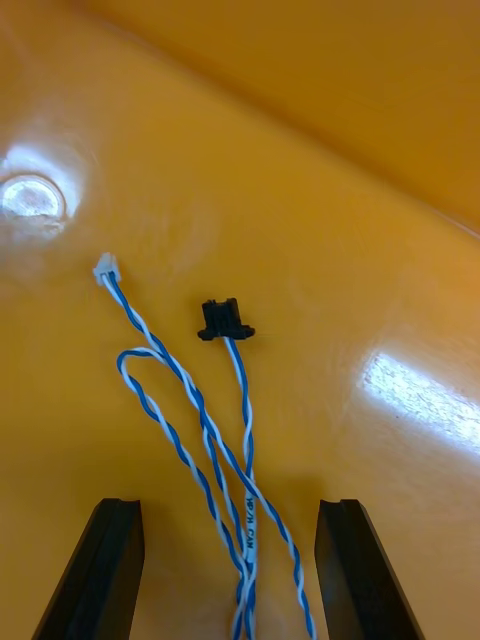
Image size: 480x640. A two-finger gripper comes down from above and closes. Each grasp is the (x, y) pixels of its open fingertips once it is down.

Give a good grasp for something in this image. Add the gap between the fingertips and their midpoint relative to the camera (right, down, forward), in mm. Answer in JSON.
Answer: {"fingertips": [[141, 471], [226, 420]], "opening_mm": 26, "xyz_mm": [-12, 33, 102]}

